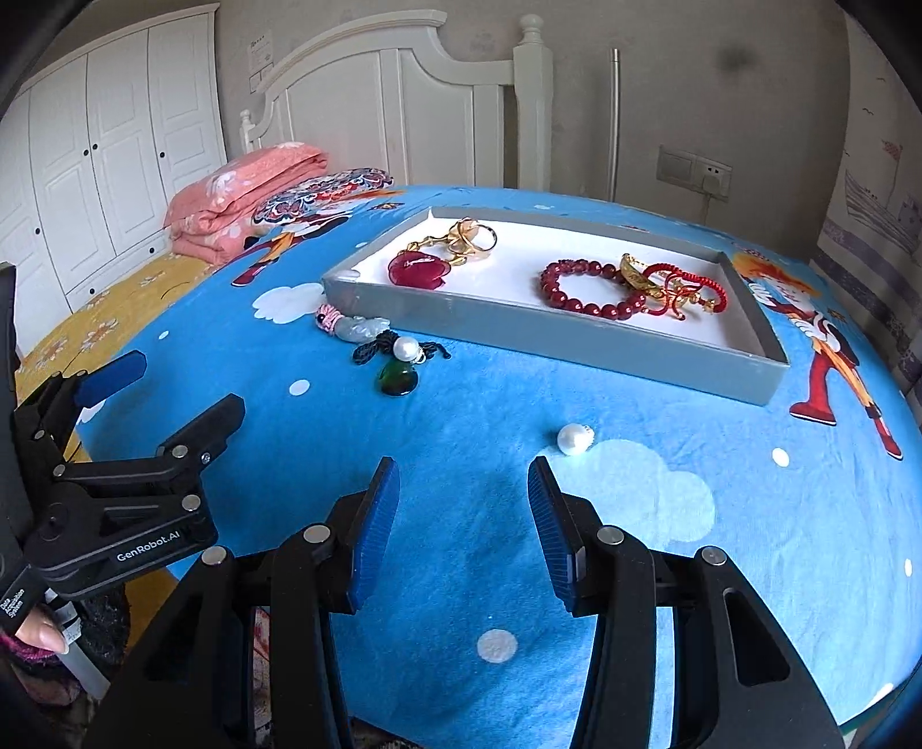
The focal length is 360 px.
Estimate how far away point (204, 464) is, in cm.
11.0
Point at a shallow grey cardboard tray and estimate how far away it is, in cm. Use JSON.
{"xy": [577, 340], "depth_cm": 17.5}
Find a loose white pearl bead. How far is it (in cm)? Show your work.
Position in the image: (572, 439)
Edges: (556, 439), (593, 439)
Apparent size = 593 − 556 = 37 px
Physical size ≈ 1.5 cm
Depth = focal length × physical size ÷ apparent size = 360 × 1.5 ÷ 37 = 14.6 cm
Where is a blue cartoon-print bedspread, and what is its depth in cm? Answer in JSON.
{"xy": [653, 643], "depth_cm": 4.3}
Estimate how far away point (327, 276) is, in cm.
21.4
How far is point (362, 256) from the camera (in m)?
0.247
